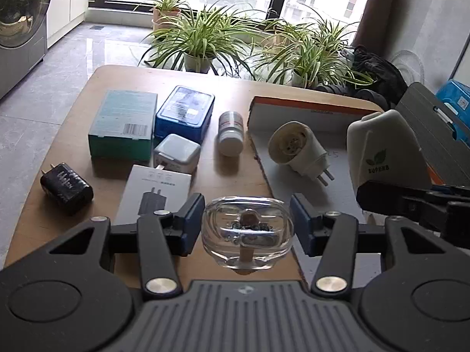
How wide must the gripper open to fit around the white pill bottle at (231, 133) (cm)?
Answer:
3.1 cm.
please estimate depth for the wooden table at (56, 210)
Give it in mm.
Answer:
217 mm.
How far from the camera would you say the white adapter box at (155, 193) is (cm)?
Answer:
23.8 cm.
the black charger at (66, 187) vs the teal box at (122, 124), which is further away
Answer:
The teal box.
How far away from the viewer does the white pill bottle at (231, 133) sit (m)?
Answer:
0.330 m.
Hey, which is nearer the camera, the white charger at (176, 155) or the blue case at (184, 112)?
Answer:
The white charger.
